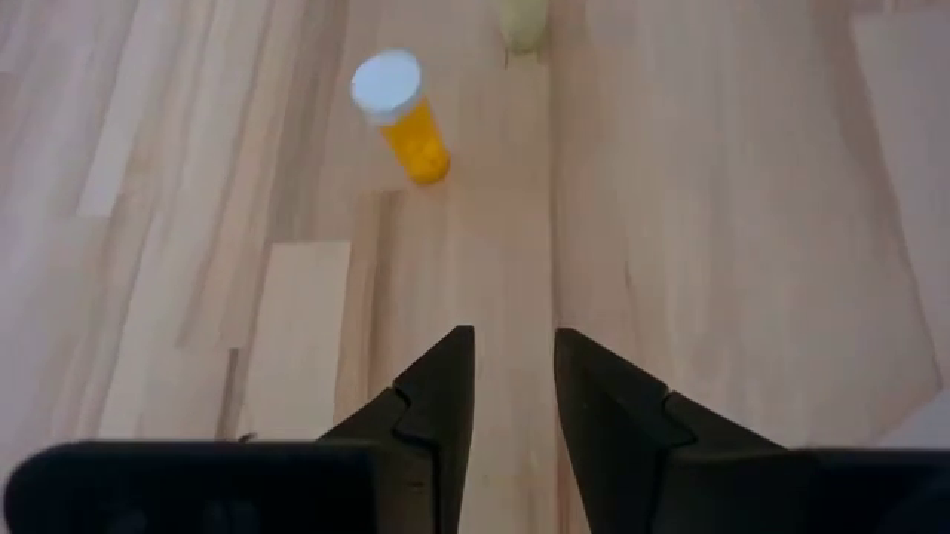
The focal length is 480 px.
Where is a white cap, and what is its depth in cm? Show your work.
Position in the image: (388, 79)
Edge pixels: (360, 106), (418, 63)
Apparent size = √((418 − 360)² + (106 − 63)²) = 72 px
Physical size ≈ 2.7 cm
Distance from the camera = focal length × physical size ÷ apparent size = 480 × 2.7 ÷ 72 = 18.0 cm
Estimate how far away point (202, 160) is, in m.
0.261
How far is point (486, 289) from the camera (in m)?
0.215
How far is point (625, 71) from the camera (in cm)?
23.8
